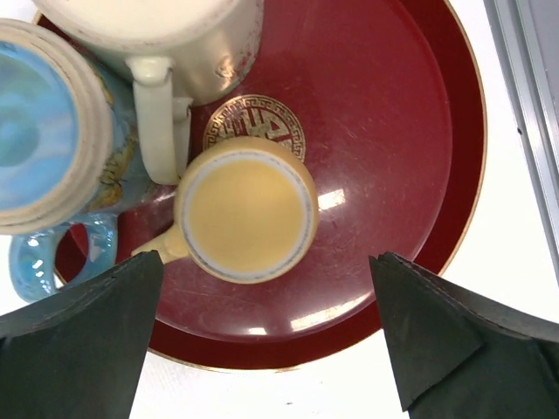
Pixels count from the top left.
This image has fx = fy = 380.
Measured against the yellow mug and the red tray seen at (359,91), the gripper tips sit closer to the yellow mug.
